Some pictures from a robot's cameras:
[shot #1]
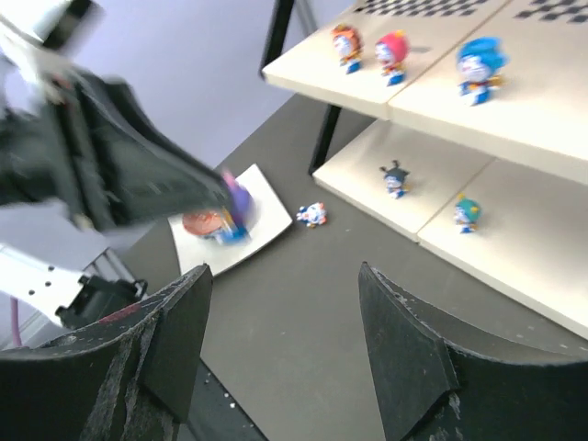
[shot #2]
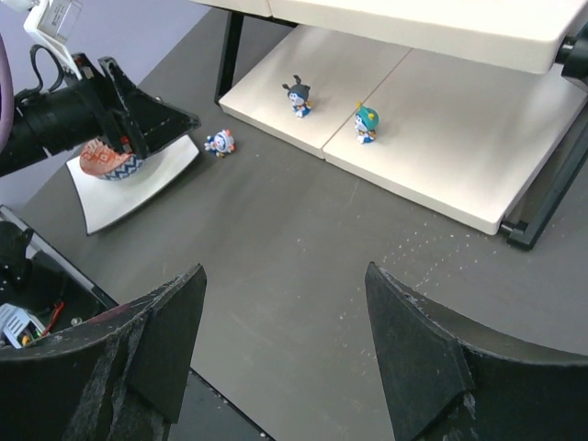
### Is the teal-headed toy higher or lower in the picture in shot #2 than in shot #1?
Higher.

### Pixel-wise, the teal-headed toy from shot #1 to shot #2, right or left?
Left.

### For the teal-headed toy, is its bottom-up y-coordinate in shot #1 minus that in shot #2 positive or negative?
Negative.

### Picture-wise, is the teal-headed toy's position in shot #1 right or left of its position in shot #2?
Right.

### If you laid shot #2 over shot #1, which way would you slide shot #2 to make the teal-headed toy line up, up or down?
Down.

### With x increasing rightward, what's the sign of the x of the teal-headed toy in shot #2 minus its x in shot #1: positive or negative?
Negative.

